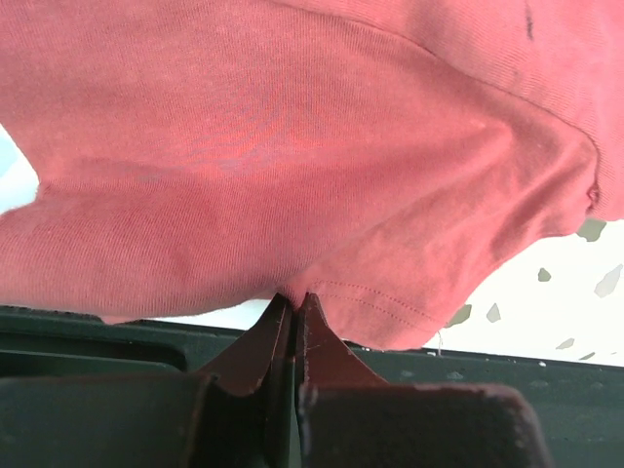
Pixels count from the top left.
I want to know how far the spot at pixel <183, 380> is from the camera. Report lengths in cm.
It's roughly 3.4 centimeters from the lens.

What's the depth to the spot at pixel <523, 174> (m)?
0.132 meters, roughly.

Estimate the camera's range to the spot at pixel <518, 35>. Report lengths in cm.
Depth: 10.8 centimeters.

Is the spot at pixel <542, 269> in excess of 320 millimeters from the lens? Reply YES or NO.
NO

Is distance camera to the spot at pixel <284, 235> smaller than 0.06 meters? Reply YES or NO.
NO

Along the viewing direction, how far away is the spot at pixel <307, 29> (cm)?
Estimated at 10.6 centimeters.

